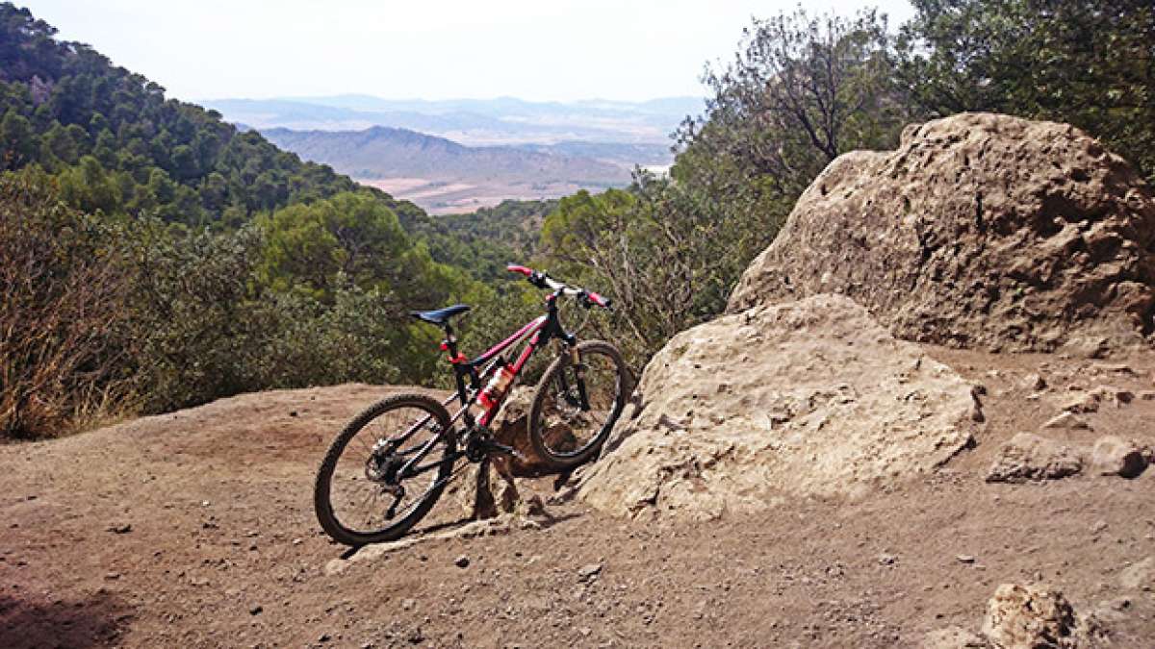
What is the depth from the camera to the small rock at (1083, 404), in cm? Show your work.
Opposite edges: (1061, 405), (1100, 401)
True size across the view ≈ 20.7 cm
Size in the image = sqrt((1100 - 1061)^2 + (405 - 401)^2) = 39 px
Focal length ≈ 740 px
Distance from the camera = focal length * true size / size in the image = 740 * 20.7 / 39 = 392.8 cm
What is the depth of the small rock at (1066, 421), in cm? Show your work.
Opposite edges: (1042, 424), (1091, 426)
True size across the view ≈ 24.6 cm
Size in the image = sqrt((1091 - 1042)^2 + (426 - 424)^2) = 49 px
Distance from the camera = focal length * true size / size in the image = 740 * 24.6 / 49 = 371.5 cm
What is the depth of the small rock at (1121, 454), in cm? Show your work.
Opposite edges: (1089, 453), (1152, 460)
True size across the view ≈ 27.9 cm
Size in the image = sqrt((1152 - 1089)^2 + (460 - 453)^2) = 63 px
Distance from the camera = focal length * true size / size in the image = 740 * 27.9 / 63 = 327.7 cm
